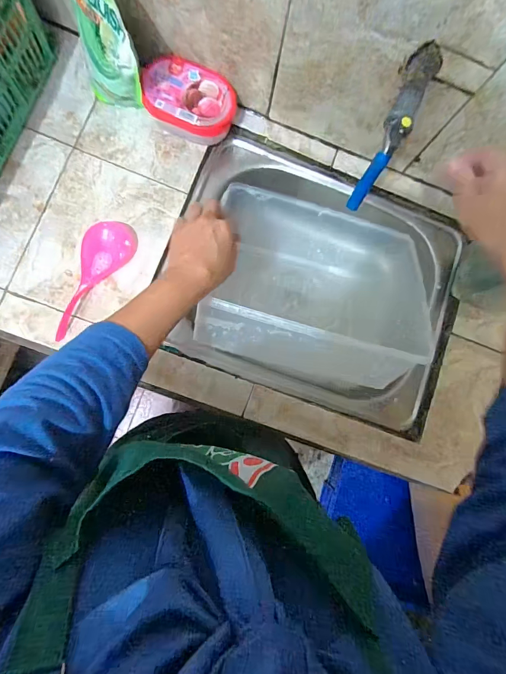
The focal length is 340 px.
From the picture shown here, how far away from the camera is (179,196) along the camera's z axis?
556mm

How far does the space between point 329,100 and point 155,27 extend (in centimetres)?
27.7

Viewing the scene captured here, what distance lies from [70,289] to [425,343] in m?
0.593

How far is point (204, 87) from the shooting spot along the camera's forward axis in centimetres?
53.1

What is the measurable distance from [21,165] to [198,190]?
27.4cm

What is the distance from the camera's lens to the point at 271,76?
1.659 feet

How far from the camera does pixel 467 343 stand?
1.859ft

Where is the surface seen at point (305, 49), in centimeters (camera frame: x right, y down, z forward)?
(6.8, -37.6, 44.9)

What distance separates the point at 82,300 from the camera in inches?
20.50

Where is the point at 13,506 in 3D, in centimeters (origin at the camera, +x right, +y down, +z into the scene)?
(-15.7, 11.1, 22.6)

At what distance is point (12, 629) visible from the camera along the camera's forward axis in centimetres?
17.1

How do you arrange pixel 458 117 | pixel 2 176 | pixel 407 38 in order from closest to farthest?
1. pixel 407 38
2. pixel 458 117
3. pixel 2 176

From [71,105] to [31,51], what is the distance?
7.7 centimetres

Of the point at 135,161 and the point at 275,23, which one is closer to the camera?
the point at 275,23

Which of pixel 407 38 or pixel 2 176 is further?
pixel 2 176

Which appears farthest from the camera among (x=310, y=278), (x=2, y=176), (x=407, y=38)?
(x=310, y=278)

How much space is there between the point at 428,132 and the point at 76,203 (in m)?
0.544

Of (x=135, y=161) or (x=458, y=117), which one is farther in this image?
(x=135, y=161)

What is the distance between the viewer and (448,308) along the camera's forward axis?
0.594 m

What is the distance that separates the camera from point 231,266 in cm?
44.2

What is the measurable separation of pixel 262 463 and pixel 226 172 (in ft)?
1.600

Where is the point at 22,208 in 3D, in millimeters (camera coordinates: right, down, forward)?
(-356, -198, 531)

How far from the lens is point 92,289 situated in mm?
525
